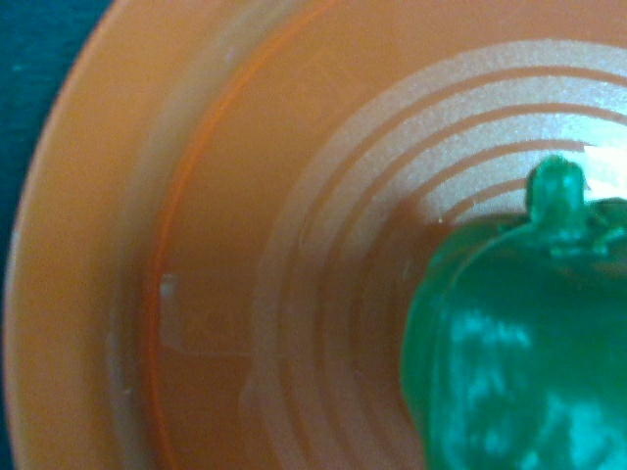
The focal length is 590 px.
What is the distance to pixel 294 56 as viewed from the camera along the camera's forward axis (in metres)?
0.110

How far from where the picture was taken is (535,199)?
8.1cm

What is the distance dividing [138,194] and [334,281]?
39mm

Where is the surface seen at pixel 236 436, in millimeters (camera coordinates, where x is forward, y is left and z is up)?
(111, 14, -37)

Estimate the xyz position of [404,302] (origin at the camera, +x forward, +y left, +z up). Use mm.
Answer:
(111, -17, -12)

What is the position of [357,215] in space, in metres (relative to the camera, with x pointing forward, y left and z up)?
(0.111, -0.008, 0.004)

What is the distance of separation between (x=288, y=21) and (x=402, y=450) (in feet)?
0.267

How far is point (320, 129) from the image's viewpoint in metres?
0.111

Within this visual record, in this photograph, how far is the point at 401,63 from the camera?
110 mm

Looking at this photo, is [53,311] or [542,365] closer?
[542,365]

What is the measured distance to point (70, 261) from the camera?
0.326 ft

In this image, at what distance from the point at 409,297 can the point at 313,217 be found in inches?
0.91

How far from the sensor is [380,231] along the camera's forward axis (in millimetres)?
111

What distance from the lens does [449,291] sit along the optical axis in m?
0.076

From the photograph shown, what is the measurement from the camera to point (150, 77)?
0.100m

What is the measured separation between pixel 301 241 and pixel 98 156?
0.125ft

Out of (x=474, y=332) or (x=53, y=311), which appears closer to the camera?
(x=474, y=332)

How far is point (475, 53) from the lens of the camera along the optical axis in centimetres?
11.1

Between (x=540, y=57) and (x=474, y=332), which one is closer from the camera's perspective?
(x=474, y=332)

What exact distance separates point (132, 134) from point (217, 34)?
23mm

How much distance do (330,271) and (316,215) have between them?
0.011m
